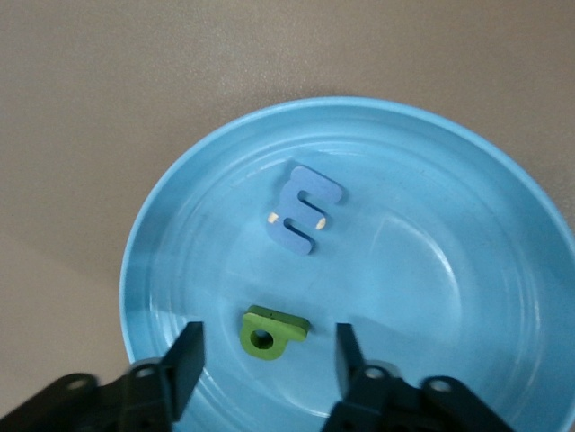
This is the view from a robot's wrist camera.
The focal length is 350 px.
The estimated depth of point <554, 293> from the camera is 135 mm.
The distance from the camera to point <91, 286> is 199 mm.
From point <554, 293> to point <91, 286> it is 227 mm.
In camera coordinates, point <437, 337> has a depth of 161 mm.
The depth of point <260, 409> is 185 mm.
From the look of it, point <456, 114> is 146 mm from the camera.
